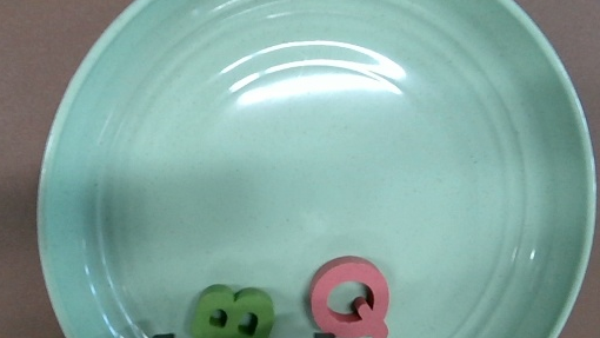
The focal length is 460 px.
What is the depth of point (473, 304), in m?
0.188
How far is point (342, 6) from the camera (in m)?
0.165
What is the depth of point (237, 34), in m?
0.164
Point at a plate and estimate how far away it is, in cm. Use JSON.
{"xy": [315, 97], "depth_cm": 17.2}
